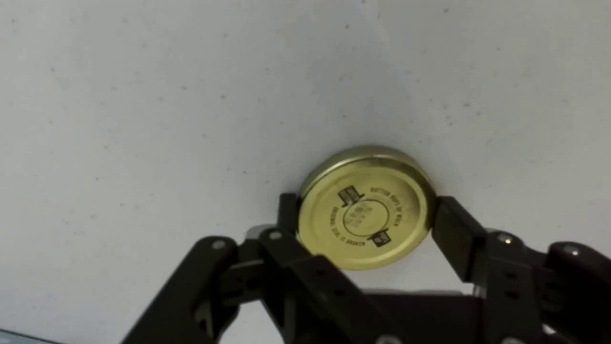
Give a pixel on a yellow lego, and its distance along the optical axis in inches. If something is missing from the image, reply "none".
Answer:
none
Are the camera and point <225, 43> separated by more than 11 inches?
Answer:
No.
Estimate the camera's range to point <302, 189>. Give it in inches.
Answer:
Roughly 6.3 inches.
